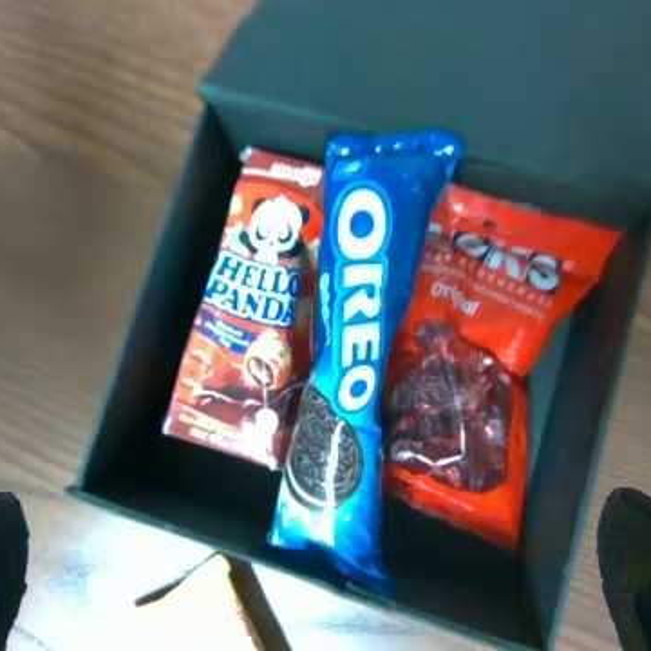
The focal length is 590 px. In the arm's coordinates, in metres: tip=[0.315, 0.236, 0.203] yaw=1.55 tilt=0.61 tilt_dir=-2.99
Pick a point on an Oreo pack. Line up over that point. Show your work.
Oreo pack: at (387, 170)
Spot straight below the gripper: (346, 475)
Gap right in the image ≈ 0.018 m
Gap up in the image ≈ 0.118 m
Image right, in the arm's axes = (cos(yaw), sin(yaw)) = (cos(1.55), sin(1.55)) = (0.021, 1.000)
Image up, in the arm's axes = (-sin(yaw), cos(yaw)) = (-1.000, 0.021)
Move = gap right × image right + gap up × image up = 0.018 × (0.021, 1.000) + 0.118 × (-1.000, 0.021) = (-0.118, 0.020) m
Goal = tip + move = (0.315, 0.236) + (-0.118, 0.020) = (0.197, 0.256) m
Length of the move = √((-0.118)² + 0.020²) = 0.120 m
Lined up before moving (within 0.02 m)? 0.120 ≥ 0.02, so no
